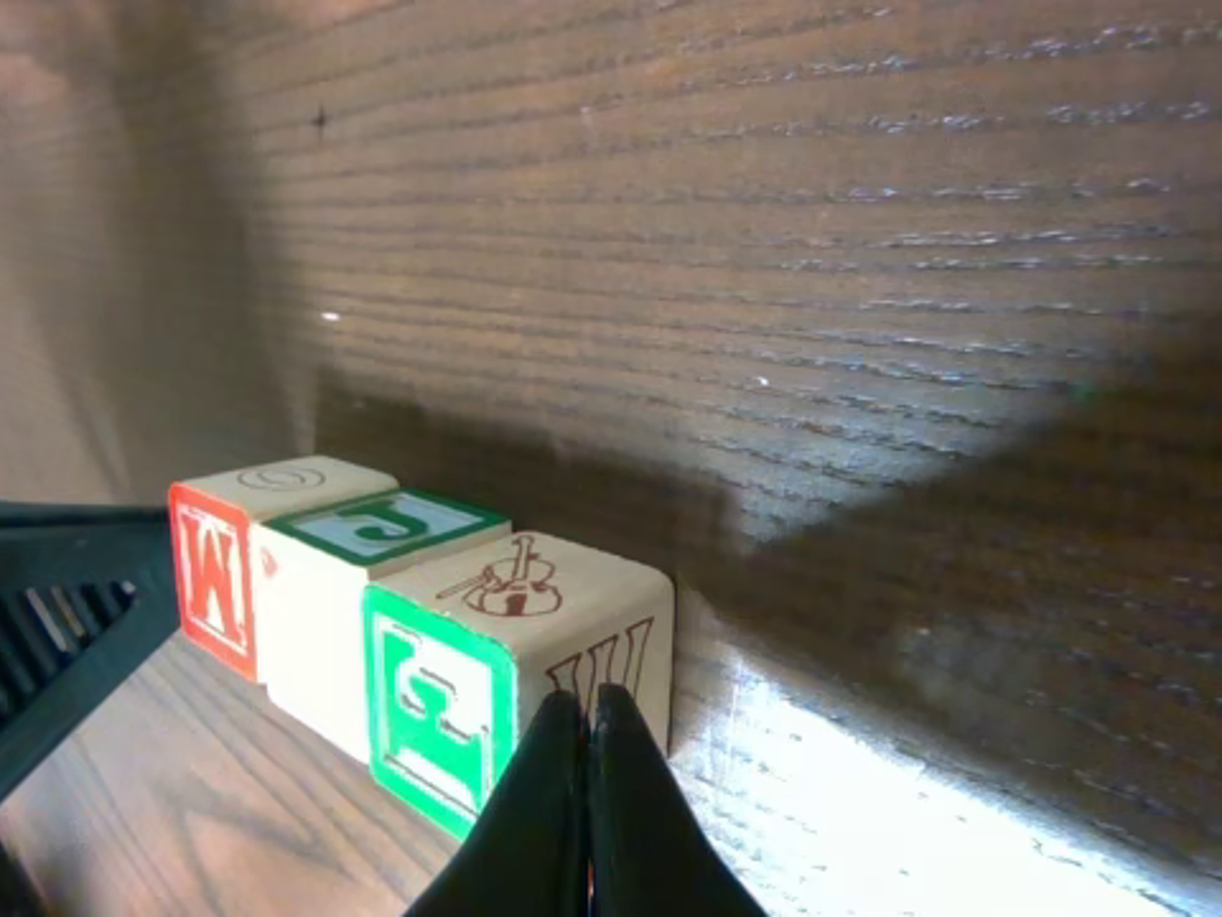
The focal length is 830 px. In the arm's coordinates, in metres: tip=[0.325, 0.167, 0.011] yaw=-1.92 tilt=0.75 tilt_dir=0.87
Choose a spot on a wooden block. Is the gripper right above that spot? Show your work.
Wooden block: at (327, 548)
Spot straight below the gripper: (684, 687)
Error right in the picture ≈ -0.041 m
Error up in the picture ≈ 0.018 m
Picture right, in the arm's axes = (cos(yaw), sin(yaw)) = (cos(-1.92), sin(-1.92)) = (-0.342, -0.940)
Picture up, in the arm's axes = (-sin(yaw), cos(yaw)) = (0.940, -0.342)
Move = error right × picture right + error up × picture up = -0.041 × (-0.342, -0.940) + 0.018 × (0.940, -0.342) = (0.031, 0.032) m
New position = tip + move = (0.325, 0.167) + (0.031, 0.032) = (0.356, 0.199) m
Distance to move = √(0.031² + 0.032²) = 0.045 m
Lined up (within 0.02 m)? 0.045 ≥ 0.02, so no
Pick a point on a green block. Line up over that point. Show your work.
Green block: at (439, 666)
Spot straight below the gripper: (684, 687)
Error right in the picture ≈ -0.015 m
Error up in the picture ≈ 0.009 m
Picture right, in the arm's axes = (cos(yaw), sin(yaw)) = (cos(-1.92), sin(-1.92)) = (-0.342, -0.940)
Picture up, in the arm's axes = (-sin(yaw), cos(yaw)) = (0.940, -0.342)
Move = error right × picture right + error up × picture up = -0.015 × (-0.342, -0.940) + 0.009 × (0.940, -0.342) = (0.014, 0.011) m
New position = tip + move = (0.325, 0.167) + (0.014, 0.011) = (0.339, 0.178) m
Distance to move = √(0.014² + 0.011²) = 0.018 m
Lined up before moving (within 0.02 m)? 0.018 < 0.02, so yes
